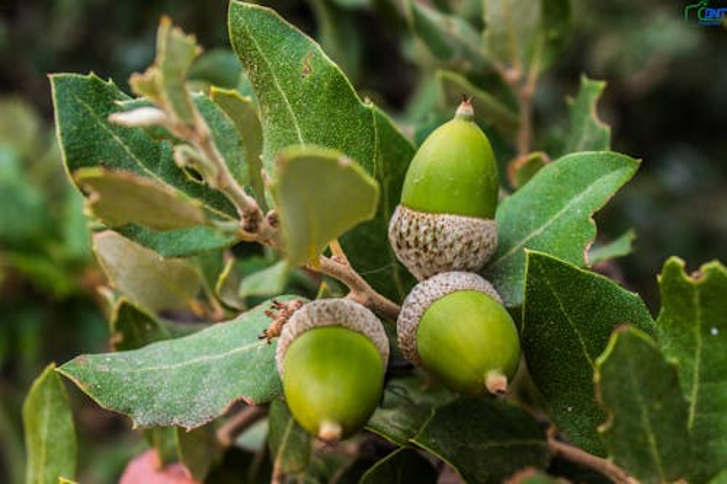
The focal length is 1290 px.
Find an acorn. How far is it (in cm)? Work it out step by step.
Pixel: (448, 201)
Endpoints: (432, 275), (468, 102)
Apparent size = √((468 − 432)² + (275 − 102)²) = 177 px
Physical size ≈ 2.7 cm
Depth = focal length × physical size ÷ apparent size = 1290 × 2.7 ÷ 177 = 19.7 cm
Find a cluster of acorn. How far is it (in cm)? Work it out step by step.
Pixel: (434, 305)
Endpoints: (323, 439), (495, 163)
Apparent size = √((495 − 323)² + (439 − 163)²) = 325 px
Physical size ≈ 4.7 cm
Depth = focal length × physical size ÷ apparent size = 1290 × 4.7 ÷ 325 = 18.7 cm
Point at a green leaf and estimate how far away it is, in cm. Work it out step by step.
Pixel: (183, 372)
Endpoints: (79, 387), (274, 358)
Apparent size = √((274 − 79)² + (387 − 358)²) = 197 px
Physical size ≈ 2.9 cm
Depth = focal length × physical size ÷ apparent size = 1290 × 2.9 ÷ 197 = 19.0 cm
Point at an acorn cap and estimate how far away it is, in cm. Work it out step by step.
Pixel: (332, 317)
Endpoints: (282, 327), (380, 321)
Apparent size = √((380 − 282)² + (327 − 321)²) = 98 px
Physical size ≈ 1.4 cm
Depth = focal length × physical size ÷ apparent size = 1290 × 1.4 ÷ 98 = 18.4 cm
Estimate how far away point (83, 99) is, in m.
0.19
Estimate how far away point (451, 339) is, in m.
0.18
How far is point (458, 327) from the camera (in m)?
0.18
